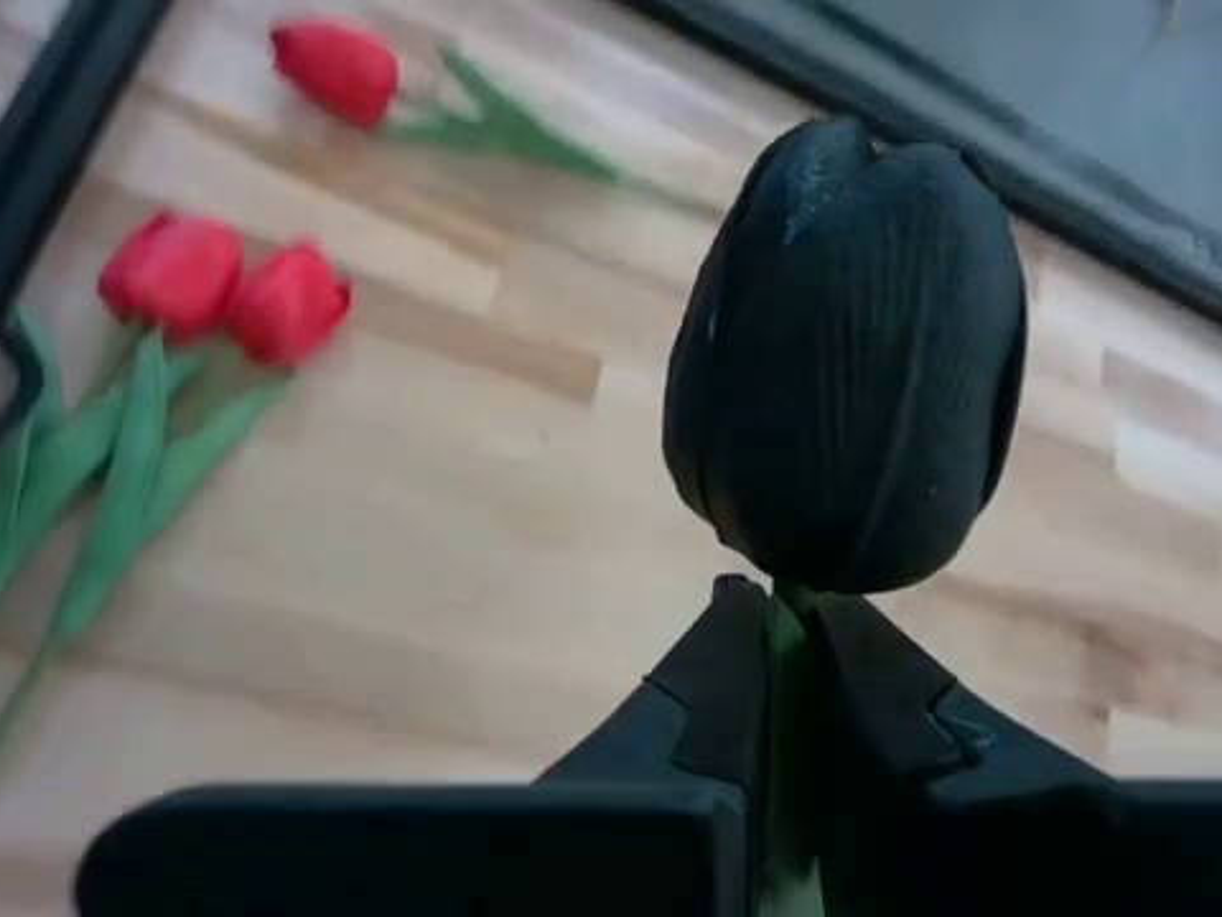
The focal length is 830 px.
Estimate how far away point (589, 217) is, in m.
0.38
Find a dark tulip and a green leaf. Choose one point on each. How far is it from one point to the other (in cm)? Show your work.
Dark tulip: at (841, 390), depth ≈ 7.9 cm
Green leaf: at (108, 551), depth ≈ 27.1 cm
Difference across the image ≈ 21.3 cm
Depth difference = 27.1 − 7.9 = 19.2 cm
Straight-line distance = √(difference across the image² + depth difference²) = √(21.3² + 19.2²) = 28.7 cm
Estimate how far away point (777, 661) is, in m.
0.09
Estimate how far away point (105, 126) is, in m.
0.30
